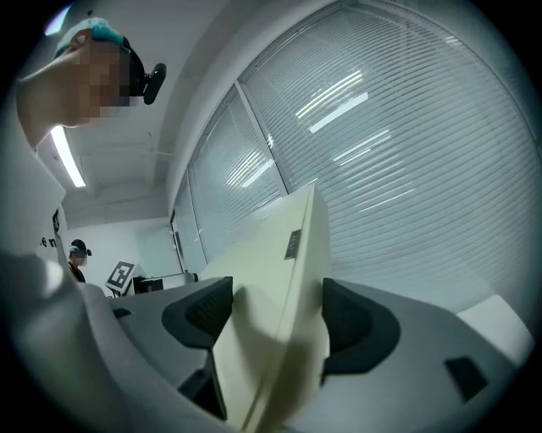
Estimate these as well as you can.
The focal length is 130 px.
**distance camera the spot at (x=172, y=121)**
In camera coordinates, the spot at (x=172, y=121) has a depth of 150.6 cm.

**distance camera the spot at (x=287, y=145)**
In camera coordinates, the spot at (x=287, y=145) has a depth of 50.3 cm.

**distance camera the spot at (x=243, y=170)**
In camera coordinates, the spot at (x=243, y=170) has a depth of 69.2 cm.

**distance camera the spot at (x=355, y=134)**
In camera coordinates, the spot at (x=355, y=134) has a depth of 33.1 cm.

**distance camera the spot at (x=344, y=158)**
In camera coordinates, the spot at (x=344, y=158) has a depth of 36.8 cm.

